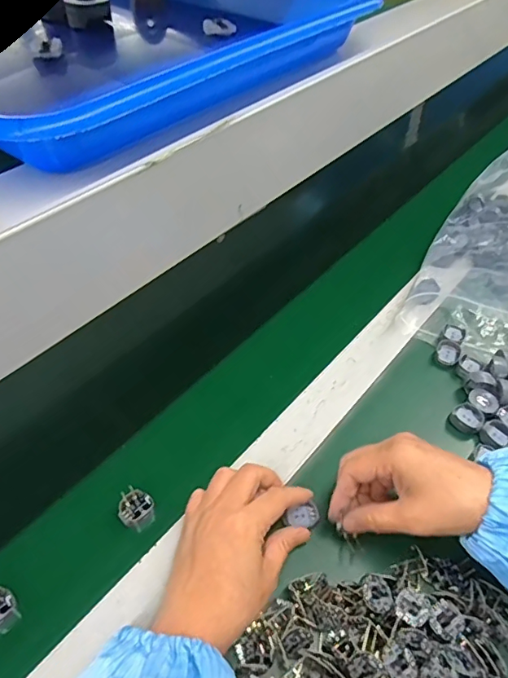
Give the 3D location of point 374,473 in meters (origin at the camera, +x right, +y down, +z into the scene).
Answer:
(0.090, 0.101, 0.365)

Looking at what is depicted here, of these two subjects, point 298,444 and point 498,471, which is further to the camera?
point 298,444

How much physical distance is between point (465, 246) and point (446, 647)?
1.491 feet

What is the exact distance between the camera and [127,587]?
0.372 metres

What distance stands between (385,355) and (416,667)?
0.957 feet

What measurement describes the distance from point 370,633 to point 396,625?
2.0 cm

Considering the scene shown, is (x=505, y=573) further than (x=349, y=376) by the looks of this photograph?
No

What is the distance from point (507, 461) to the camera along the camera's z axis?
35.3 cm

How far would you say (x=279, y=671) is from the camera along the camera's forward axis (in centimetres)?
33.9

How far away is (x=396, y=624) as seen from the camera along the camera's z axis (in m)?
0.337

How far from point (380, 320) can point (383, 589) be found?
0.994 feet

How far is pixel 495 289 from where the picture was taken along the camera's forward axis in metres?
0.592

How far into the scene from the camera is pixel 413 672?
1.044ft

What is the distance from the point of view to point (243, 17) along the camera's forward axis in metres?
0.342

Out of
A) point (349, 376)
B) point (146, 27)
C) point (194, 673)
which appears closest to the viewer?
point (194, 673)

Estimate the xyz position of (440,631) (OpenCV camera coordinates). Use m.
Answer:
(0.130, 0.204, 0.339)

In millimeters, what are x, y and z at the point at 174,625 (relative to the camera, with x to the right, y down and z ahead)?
(-51, 182, 310)

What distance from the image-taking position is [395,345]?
540mm

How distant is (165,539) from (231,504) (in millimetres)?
84

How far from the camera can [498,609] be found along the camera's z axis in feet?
1.200

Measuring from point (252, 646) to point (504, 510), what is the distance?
7.80 inches

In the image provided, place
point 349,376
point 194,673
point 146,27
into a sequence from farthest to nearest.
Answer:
point 349,376 > point 146,27 > point 194,673

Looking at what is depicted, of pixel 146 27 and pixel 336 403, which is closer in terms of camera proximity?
pixel 146 27
